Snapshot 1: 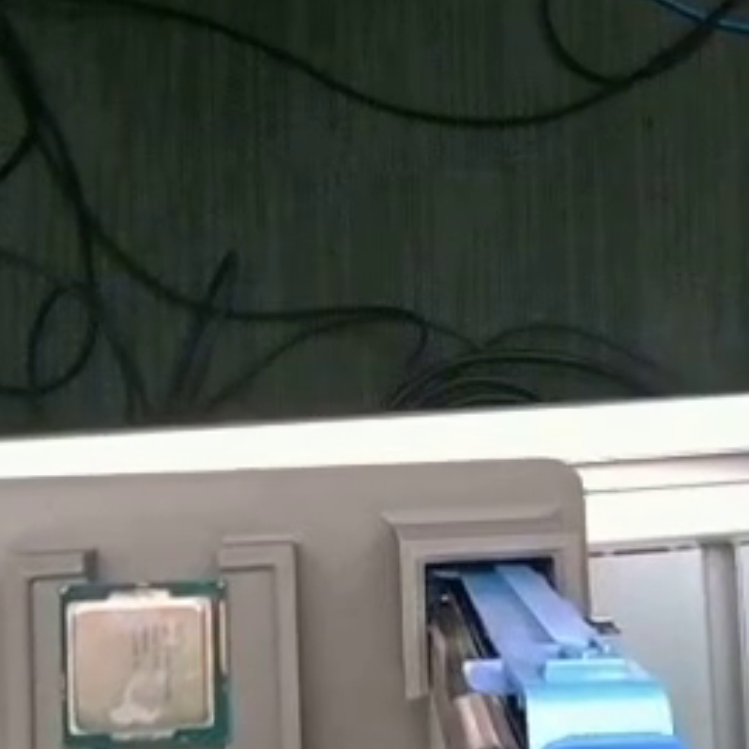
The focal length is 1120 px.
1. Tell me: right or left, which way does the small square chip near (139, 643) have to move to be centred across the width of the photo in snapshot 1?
right
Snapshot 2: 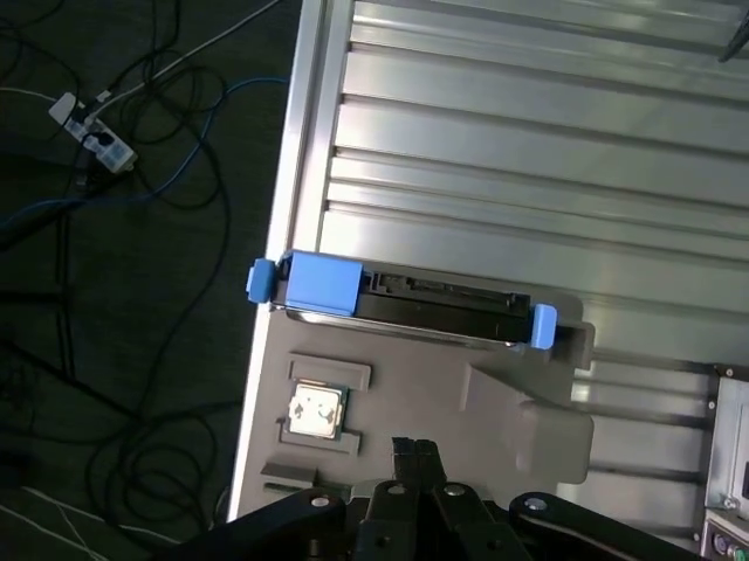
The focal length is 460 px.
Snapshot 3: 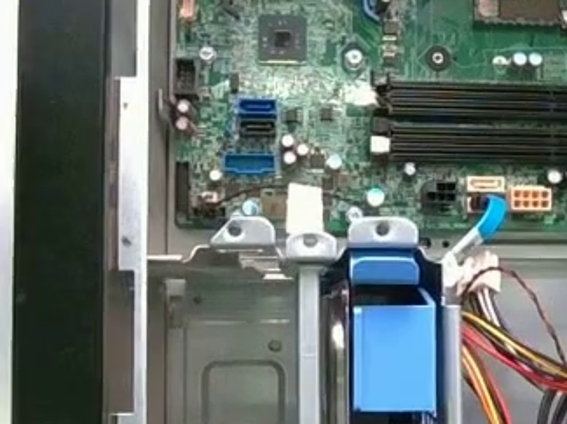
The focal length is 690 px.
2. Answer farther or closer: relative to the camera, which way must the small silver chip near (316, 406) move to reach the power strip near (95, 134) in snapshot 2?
farther
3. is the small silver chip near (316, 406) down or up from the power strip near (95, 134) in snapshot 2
down
